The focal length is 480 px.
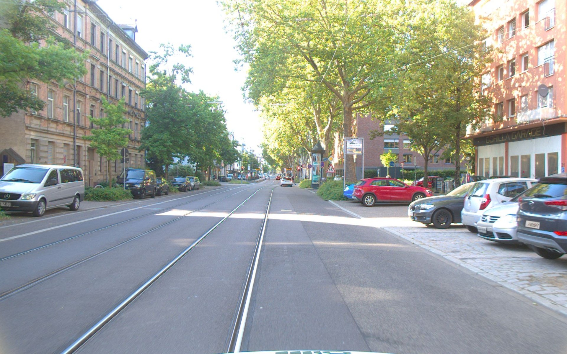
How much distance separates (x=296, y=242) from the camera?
11.0 metres

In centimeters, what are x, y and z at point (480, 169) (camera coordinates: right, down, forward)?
(1676, -40, 4156)

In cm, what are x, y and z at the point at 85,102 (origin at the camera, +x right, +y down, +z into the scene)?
(-1676, -567, 3941)

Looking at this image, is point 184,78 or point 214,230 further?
point 184,78

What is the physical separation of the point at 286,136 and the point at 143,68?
27.9 m

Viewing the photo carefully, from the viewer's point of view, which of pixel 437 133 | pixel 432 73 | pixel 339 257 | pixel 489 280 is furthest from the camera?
pixel 437 133

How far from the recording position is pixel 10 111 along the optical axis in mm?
26574

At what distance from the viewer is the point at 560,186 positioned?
843cm

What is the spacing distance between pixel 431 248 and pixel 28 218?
1453 centimetres

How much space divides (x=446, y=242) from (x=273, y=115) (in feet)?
156

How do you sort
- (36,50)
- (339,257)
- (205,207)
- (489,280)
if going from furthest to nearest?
(205,207) > (36,50) > (339,257) > (489,280)

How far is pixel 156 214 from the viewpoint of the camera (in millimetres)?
18384

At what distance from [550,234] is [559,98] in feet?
81.9

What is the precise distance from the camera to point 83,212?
20293 millimetres

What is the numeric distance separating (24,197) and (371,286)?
15507 mm

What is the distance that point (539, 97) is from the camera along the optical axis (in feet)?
97.5

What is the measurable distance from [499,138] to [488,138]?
3.28 meters

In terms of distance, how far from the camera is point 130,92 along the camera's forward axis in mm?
52380

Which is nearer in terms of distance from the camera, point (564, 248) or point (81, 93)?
point (564, 248)

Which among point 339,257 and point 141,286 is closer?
point 141,286

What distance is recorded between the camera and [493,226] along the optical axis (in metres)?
10.7

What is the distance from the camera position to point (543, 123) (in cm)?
3038

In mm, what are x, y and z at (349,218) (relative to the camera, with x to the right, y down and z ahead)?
(2410, 1660, 18853)
